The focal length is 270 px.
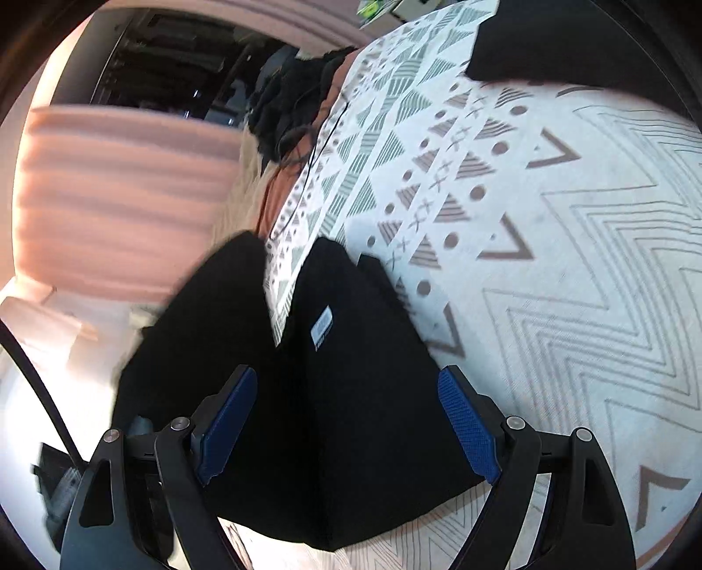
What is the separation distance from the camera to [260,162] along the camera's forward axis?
1025 millimetres

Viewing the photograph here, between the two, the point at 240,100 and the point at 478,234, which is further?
the point at 240,100

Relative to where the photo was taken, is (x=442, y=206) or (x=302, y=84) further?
(x=302, y=84)

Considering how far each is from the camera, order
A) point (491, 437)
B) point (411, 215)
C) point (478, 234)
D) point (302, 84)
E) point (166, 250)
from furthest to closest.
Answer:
point (166, 250) → point (302, 84) → point (411, 215) → point (478, 234) → point (491, 437)

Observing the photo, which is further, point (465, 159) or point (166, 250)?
point (166, 250)

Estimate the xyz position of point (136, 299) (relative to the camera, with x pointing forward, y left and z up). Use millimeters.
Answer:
(1512, 1465, -3)

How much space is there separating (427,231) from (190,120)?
1.473 meters

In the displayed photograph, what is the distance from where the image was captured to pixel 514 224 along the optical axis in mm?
175

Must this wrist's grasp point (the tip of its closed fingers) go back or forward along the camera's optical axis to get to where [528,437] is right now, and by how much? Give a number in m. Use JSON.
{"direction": "back", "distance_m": 0.067}

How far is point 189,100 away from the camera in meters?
1.274

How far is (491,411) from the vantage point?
0.079m

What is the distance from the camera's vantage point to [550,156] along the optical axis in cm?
14.9

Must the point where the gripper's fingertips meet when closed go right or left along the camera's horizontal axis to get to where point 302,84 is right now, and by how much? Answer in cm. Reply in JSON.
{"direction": "left", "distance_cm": 14.2}

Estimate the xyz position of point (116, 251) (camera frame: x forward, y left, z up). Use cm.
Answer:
(127.1, 145.4, 30.0)

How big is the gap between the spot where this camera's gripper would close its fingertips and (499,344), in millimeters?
106

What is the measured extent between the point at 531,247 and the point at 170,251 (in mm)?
1796

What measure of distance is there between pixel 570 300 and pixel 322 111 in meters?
0.794

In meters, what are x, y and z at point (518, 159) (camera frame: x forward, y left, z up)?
(0.177, -0.139, 0.115)

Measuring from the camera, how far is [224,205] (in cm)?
133.3

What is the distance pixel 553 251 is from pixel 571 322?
1.94 inches

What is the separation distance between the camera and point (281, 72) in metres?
0.649

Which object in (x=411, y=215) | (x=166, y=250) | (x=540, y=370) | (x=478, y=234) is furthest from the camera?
(x=166, y=250)

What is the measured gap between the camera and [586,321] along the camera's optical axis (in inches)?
4.62

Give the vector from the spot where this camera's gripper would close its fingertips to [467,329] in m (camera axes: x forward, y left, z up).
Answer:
(0.062, -0.086, 0.014)

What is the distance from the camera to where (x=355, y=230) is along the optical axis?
37.8cm

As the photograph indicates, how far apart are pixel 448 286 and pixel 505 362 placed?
0.080 metres

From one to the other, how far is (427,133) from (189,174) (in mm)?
1438
